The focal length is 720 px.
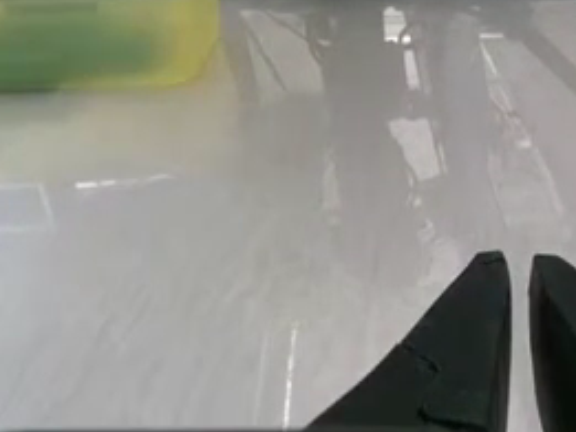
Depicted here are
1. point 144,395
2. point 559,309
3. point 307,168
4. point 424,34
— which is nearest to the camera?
point 559,309

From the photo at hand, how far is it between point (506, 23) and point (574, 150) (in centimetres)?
19.8

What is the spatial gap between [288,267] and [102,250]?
97 mm

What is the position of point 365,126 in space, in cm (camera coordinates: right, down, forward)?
(5.0, -5.8, 46.2)

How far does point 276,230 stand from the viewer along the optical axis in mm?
385

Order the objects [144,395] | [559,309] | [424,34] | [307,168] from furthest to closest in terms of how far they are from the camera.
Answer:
[424,34] → [307,168] → [144,395] → [559,309]

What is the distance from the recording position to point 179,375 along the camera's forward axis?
0.31 metres

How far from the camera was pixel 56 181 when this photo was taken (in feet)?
1.48

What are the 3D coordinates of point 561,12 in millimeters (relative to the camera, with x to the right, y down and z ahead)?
(229, -173, 564)

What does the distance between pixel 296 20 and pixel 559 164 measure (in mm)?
294

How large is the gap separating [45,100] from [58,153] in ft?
0.26

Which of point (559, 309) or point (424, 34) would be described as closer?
point (559, 309)

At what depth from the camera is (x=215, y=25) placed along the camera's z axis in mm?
578

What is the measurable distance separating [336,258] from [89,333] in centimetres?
11.3

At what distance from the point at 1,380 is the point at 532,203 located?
25.7 cm

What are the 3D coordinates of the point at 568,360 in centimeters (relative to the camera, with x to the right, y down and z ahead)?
(3.1, 1.6, 7.7)

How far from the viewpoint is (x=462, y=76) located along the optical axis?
1.633 ft

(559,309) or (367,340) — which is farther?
(367,340)

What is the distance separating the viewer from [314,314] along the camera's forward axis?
331mm

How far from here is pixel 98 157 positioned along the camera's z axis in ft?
1.54

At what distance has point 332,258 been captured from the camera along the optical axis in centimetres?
36.0

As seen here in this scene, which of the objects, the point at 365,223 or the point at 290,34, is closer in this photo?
the point at 365,223

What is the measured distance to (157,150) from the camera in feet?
1.53
